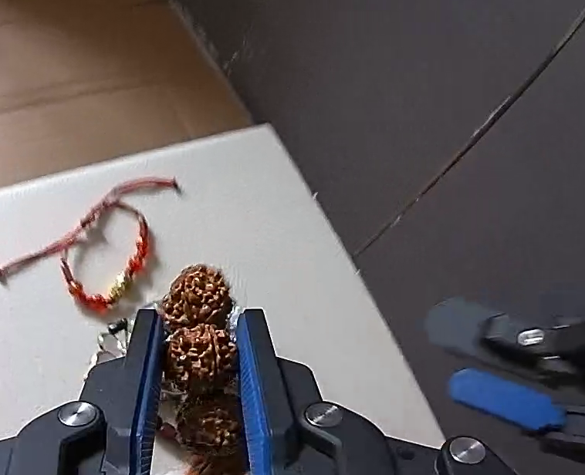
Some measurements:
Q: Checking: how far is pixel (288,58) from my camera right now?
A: 78.9 cm
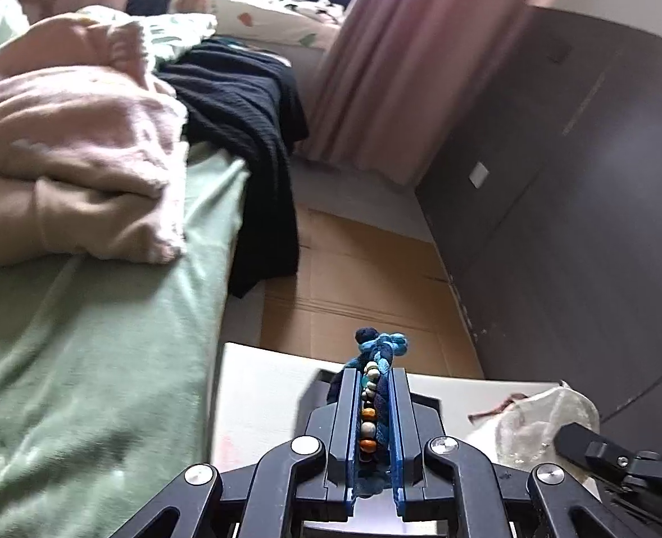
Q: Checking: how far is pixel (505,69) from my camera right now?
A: 116.9 cm
